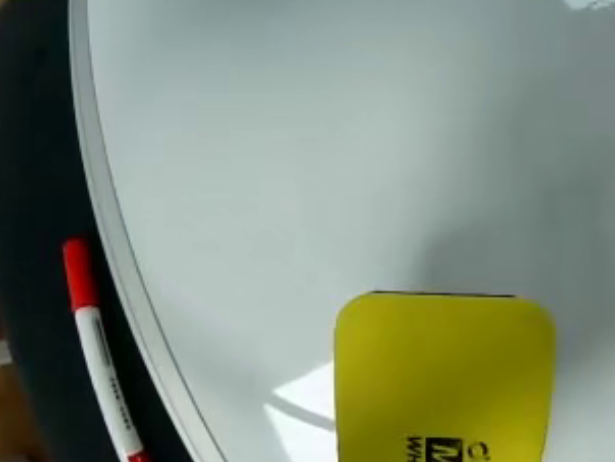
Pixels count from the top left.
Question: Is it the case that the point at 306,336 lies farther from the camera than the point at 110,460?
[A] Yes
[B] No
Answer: B

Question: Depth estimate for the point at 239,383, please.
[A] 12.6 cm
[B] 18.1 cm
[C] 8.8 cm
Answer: B

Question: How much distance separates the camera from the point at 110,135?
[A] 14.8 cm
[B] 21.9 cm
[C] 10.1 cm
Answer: B

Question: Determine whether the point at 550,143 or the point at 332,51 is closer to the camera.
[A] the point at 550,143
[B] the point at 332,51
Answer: A

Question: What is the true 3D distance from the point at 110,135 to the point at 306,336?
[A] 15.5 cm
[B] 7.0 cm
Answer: A

